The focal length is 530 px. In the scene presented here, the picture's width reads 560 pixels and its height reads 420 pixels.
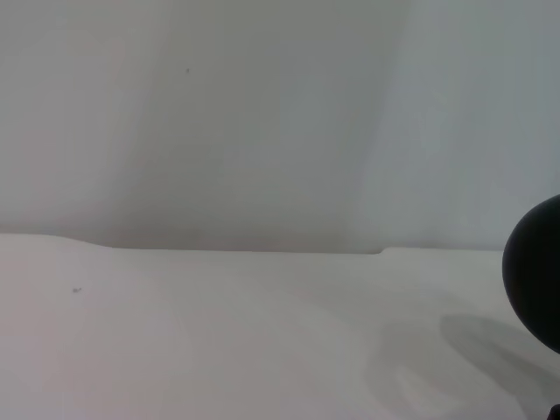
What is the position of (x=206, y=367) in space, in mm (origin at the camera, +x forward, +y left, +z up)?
(306, 39, -89)

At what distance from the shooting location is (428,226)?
69.7 centimetres

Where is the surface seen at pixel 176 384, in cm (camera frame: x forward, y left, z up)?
(28.3, 5.2, -9.1)

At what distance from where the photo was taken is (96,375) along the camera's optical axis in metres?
0.275

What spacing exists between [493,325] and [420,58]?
0.290 m

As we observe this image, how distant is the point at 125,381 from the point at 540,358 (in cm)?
33.5

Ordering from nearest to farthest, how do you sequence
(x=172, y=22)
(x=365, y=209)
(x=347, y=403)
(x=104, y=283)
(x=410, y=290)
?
(x=347, y=403), (x=104, y=283), (x=172, y=22), (x=410, y=290), (x=365, y=209)

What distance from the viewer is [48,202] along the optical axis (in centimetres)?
44.3

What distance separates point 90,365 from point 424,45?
18.63 inches

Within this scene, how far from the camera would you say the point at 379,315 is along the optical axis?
44.1cm

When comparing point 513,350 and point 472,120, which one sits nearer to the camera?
point 513,350

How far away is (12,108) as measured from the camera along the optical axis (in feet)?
1.334

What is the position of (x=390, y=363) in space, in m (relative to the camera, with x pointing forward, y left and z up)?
(0.365, -0.079, -0.103)

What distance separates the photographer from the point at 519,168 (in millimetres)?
745

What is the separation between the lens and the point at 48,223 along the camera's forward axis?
1.471 ft

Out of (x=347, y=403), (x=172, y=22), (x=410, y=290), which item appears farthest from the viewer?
(x=410, y=290)

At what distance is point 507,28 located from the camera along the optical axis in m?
0.632

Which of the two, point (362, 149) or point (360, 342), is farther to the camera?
point (362, 149)

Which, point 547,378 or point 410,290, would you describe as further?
point 410,290

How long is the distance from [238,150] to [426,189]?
0.903ft

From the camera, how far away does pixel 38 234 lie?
1.466ft

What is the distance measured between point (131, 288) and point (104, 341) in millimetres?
75

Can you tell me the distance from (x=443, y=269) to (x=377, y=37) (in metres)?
0.273
